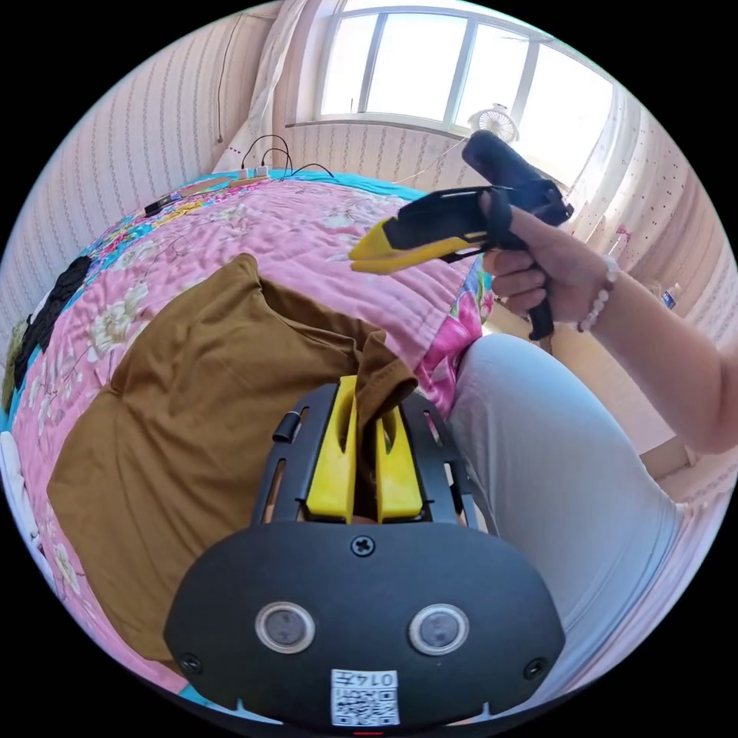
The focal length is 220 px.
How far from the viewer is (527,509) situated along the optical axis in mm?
145

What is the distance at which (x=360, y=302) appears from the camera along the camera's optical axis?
0.231 meters

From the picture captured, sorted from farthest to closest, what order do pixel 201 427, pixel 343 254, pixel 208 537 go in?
pixel 343 254 > pixel 201 427 > pixel 208 537

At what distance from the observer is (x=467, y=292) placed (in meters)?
0.318

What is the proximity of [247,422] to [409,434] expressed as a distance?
12.9cm

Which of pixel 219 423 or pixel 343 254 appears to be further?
pixel 343 254

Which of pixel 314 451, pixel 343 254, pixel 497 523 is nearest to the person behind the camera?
pixel 314 451

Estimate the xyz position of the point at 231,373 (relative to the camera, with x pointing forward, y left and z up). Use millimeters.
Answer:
(167, 122, 3)

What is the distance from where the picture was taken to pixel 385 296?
0.249 m

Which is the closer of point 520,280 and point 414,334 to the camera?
point 520,280

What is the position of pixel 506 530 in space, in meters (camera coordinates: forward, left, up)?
(0.156, -0.135, -0.151)

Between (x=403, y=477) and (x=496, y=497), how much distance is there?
0.187 meters

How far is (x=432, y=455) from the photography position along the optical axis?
0.252 ft

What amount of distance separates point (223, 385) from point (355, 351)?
12.1 cm

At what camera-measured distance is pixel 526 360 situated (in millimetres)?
218

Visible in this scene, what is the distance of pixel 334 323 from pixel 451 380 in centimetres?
16.1

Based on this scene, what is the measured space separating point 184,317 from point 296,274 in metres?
0.145

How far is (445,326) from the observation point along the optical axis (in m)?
0.266

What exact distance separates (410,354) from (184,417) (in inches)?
8.66

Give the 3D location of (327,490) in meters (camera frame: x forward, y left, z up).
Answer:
(0.065, 0.014, -0.037)

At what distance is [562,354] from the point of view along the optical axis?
103.0 cm

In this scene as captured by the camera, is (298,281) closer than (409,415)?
No

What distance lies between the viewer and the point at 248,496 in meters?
0.125
